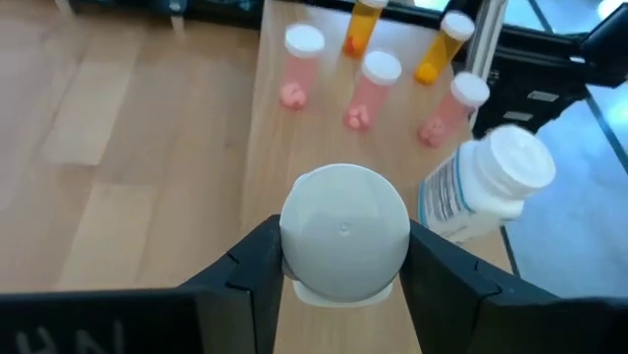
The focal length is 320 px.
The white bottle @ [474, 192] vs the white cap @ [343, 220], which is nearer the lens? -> the white cap
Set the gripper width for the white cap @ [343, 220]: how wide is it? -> 3.8 centimetres
